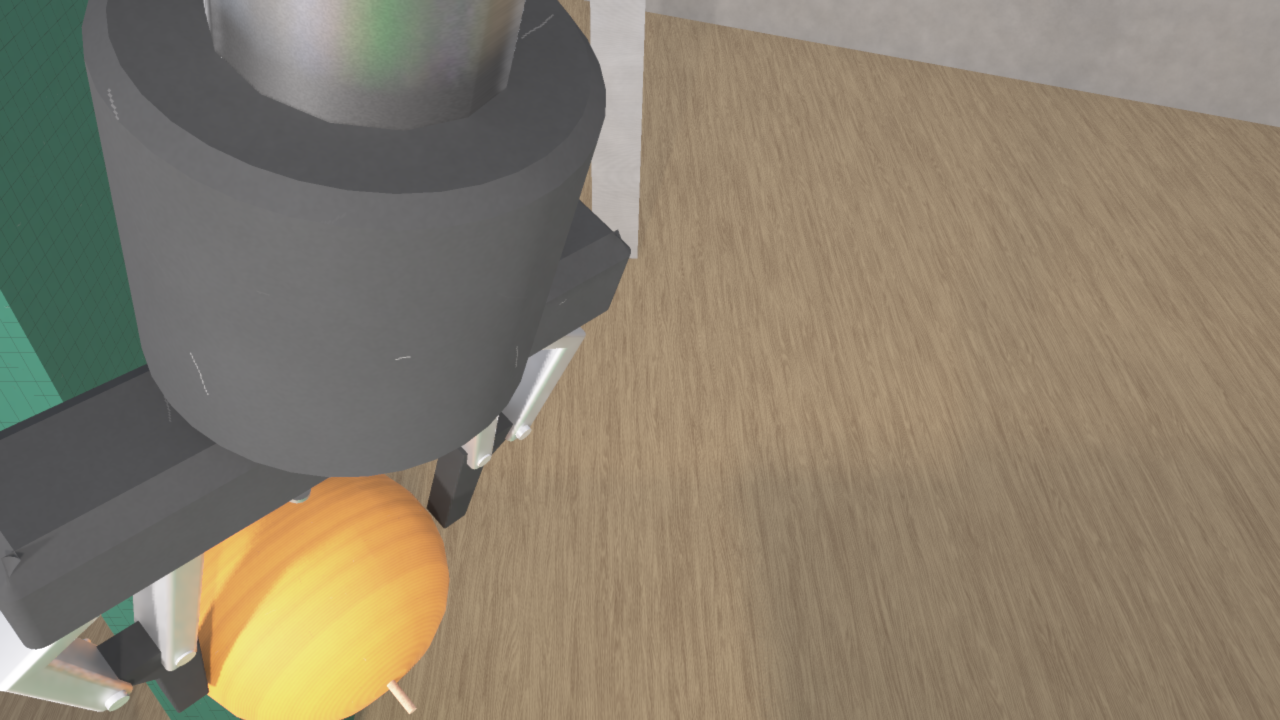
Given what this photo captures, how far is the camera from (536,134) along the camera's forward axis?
12.6 centimetres

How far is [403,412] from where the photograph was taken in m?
0.146

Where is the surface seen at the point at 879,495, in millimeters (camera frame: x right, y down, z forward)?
(446, 253, 1785)

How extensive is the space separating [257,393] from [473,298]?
0.036 metres

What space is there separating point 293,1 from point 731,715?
149.1 cm

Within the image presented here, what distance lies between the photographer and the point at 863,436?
6.204 feet

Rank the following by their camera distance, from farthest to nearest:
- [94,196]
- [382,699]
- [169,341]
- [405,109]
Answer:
[382,699] → [94,196] → [169,341] → [405,109]

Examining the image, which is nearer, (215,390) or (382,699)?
(215,390)

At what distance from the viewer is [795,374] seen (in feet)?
6.606

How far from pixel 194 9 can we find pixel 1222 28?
127.40 inches

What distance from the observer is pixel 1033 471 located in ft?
6.028

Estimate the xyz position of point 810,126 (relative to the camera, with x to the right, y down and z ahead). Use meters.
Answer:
(0.492, -0.673, 2.761)

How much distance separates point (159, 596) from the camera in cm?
19.1

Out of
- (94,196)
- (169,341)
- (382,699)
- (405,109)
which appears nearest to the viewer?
(405,109)

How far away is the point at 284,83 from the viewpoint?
0.373ft

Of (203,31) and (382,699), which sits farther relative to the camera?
(382,699)

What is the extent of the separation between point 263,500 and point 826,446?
1757 millimetres

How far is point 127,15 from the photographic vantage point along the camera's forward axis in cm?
11.7

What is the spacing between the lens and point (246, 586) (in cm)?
24.3

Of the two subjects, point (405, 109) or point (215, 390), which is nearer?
point (405, 109)

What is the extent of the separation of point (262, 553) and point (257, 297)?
5.68 inches

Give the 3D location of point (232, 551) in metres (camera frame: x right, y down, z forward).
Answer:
(-0.105, 0.049, 0.247)

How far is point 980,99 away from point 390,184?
3.086 metres
